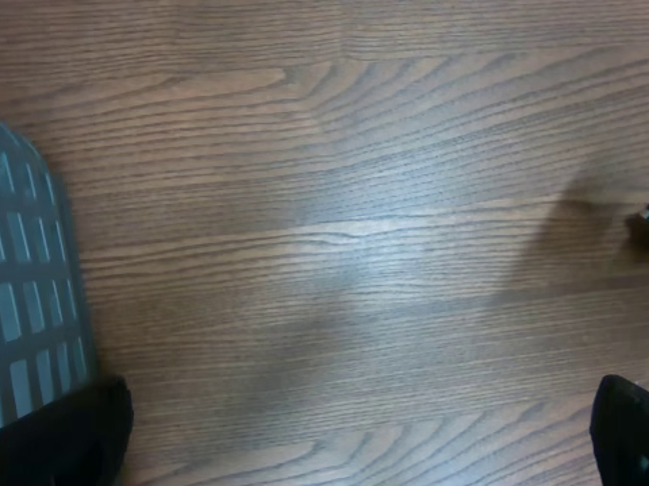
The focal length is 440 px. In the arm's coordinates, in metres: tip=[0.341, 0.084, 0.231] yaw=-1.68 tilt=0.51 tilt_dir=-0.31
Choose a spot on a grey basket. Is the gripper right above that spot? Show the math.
Grey basket: pixel (6, 330)
Spot straight below the gripper: (317, 303)
Offset right in the picture ≈ -0.146 m
Offset up in the picture ≈ -0.002 m
Picture right, in the arm's axes = (cos(yaw), sin(yaw)) = (cos(-1.68), sin(-1.68)) = (-0.109, -0.994)
Picture up, in the arm's axes = (-sin(yaw), cos(yaw)) = (0.994, -0.109)
Move = offset right × picture right + offset up × picture up = -0.146 × (-0.109, -0.994) + (-0.002) × (0.994, -0.109) = (0.014, 0.145) m
Target = tip + move = (0.341, 0.084) + (0.014, 0.145) = (0.355, 0.229) m
Length of the move = √(0.014² + 0.145²) = 0.146 m
Lined up (within 0.02 m)? 0.146 ≥ 0.02, so no
